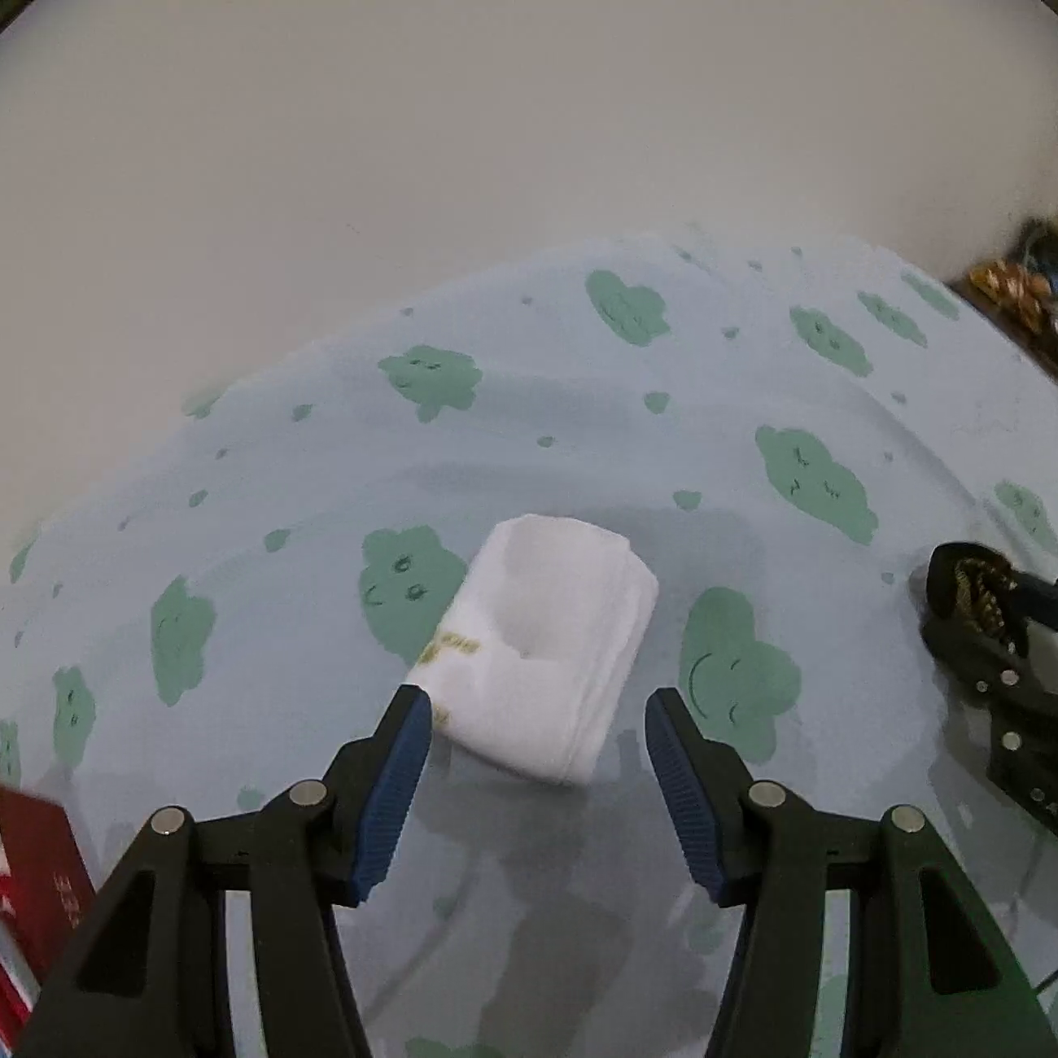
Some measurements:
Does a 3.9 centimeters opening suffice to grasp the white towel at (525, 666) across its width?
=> No.
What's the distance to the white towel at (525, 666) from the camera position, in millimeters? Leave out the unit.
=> 137
